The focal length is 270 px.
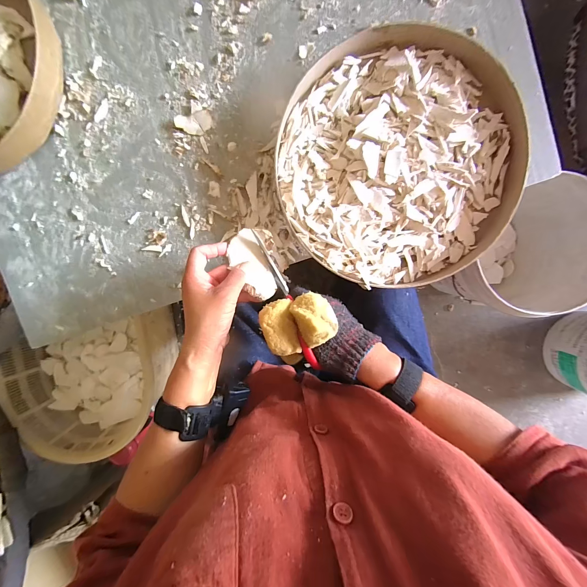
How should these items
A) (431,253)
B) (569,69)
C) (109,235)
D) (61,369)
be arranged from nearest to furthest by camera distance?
1. (431,253)
2. (109,235)
3. (569,69)
4. (61,369)

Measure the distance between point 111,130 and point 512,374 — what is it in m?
1.17

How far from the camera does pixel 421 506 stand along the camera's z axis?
0.17 m

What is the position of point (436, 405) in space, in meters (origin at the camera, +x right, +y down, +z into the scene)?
(0.143, 0.111, 0.273)

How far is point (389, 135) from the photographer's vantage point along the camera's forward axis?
1.112 feet

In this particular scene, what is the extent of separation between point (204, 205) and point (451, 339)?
85.7cm

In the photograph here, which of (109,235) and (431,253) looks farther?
(109,235)

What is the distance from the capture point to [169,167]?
390 millimetres

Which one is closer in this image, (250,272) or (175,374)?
(175,374)

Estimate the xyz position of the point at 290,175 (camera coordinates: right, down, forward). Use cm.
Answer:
(-0.4, -15.6, 36.2)

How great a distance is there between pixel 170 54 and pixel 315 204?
0.29m

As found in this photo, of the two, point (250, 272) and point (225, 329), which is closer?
point (225, 329)

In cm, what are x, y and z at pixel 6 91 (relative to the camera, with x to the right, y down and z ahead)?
(-40.0, -28.0, 38.1)

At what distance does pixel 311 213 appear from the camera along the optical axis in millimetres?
359

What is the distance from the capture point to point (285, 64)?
371mm

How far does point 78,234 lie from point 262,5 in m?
0.41

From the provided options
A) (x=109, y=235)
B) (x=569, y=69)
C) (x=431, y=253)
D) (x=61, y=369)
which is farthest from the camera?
(x=61, y=369)

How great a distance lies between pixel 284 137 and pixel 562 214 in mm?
646

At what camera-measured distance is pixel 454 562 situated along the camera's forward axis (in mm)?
140

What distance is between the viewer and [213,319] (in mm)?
286

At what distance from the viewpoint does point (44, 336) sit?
42.7 centimetres

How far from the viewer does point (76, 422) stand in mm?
873

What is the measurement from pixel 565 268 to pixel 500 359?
0.38m
